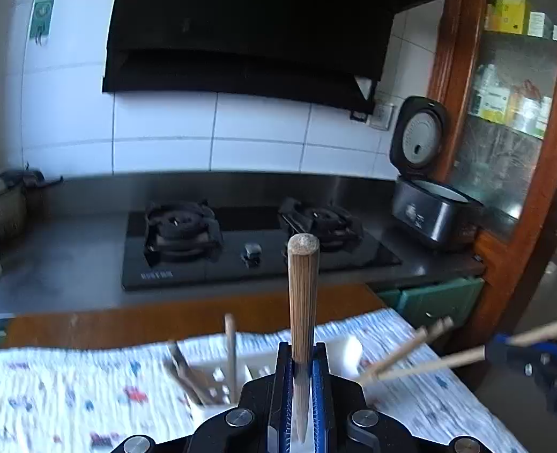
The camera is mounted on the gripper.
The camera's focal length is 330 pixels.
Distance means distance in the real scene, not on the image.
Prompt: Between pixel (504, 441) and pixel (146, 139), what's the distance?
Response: 117.0 centimetres.

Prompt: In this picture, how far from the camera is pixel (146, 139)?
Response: 97.6 centimetres.

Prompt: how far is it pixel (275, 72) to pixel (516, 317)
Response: 128.4 centimetres.

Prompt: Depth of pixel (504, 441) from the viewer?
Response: 34.1 centimetres.

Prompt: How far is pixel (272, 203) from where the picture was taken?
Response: 119.5 centimetres.

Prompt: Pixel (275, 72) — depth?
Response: 97.4 centimetres.

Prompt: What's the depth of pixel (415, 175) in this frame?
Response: 117.4 centimetres.

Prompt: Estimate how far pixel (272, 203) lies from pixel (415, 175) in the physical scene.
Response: 54.8 centimetres.

